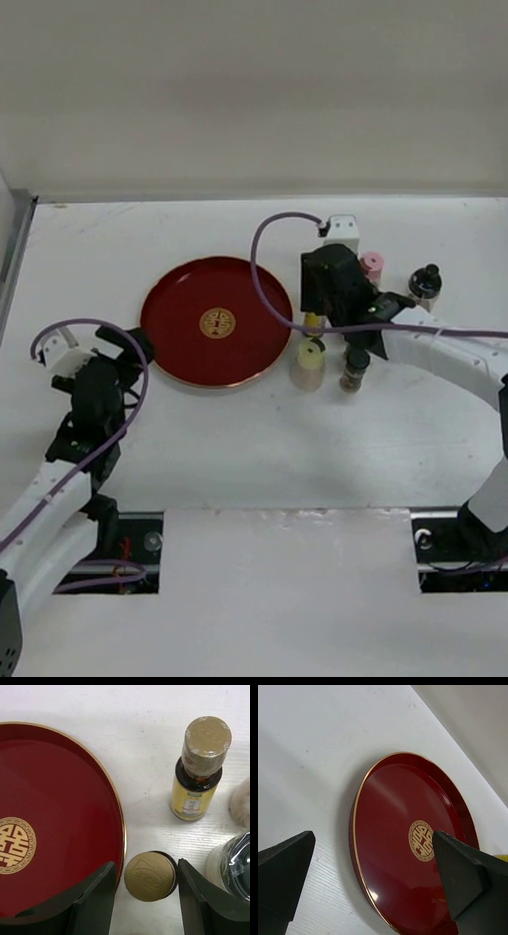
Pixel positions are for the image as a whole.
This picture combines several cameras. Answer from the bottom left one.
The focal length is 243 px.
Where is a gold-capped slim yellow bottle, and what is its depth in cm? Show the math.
Location: (150, 876)
Opposite edges: (123, 877), (175, 875)
Apparent size = √((175 − 123)² + (877 − 875)²) = 52 px
Physical size ≈ 2.9 cm
Depth = focal length × physical size / apparent size = 243 × 2.9 / 52 = 13.6 cm
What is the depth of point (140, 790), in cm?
30.0
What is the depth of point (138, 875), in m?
0.13
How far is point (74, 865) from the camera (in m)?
0.29
